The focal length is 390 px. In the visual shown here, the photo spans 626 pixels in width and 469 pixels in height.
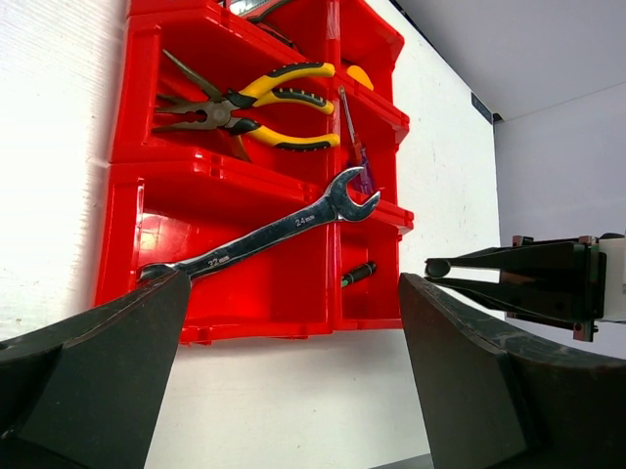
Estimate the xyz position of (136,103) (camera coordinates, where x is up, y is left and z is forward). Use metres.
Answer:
(0.099, 0.124, 0.278)

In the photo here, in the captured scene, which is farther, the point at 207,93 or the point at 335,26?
the point at 335,26

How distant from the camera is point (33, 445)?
0.07 metres

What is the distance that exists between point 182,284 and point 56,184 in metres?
0.19

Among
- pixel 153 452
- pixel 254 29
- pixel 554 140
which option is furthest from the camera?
pixel 554 140

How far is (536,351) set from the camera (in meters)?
0.07

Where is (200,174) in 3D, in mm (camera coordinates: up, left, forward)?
(44, 73, 264)

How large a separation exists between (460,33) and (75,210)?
29.36 inches

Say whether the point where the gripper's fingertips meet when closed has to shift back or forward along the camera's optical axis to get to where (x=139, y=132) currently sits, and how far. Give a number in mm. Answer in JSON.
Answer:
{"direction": "forward", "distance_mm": 125}

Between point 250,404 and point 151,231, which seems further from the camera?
point 250,404

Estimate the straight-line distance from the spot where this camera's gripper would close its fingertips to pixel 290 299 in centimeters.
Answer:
21.5

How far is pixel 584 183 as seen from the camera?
80.3 cm

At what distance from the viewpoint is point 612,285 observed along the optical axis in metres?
0.28

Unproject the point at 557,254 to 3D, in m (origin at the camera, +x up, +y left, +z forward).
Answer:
(-0.013, -0.196, 0.297)

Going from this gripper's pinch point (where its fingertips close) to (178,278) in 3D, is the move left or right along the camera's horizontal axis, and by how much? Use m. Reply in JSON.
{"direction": "left", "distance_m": 0.041}

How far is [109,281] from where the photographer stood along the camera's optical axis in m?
0.26

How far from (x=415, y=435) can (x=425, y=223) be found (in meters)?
0.31

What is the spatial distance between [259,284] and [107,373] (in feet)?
0.93

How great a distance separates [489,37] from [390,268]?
0.55m

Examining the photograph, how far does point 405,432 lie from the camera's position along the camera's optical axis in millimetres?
507

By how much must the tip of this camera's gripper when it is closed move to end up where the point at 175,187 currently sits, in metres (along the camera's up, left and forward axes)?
(0.054, 0.090, 0.132)

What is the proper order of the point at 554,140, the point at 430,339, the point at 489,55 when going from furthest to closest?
the point at 554,140, the point at 489,55, the point at 430,339

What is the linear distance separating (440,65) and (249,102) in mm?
564

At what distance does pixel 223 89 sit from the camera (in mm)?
355

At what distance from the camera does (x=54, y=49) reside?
0.927 feet

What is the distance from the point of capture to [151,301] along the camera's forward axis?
4.55 inches

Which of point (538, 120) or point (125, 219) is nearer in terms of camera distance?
point (125, 219)
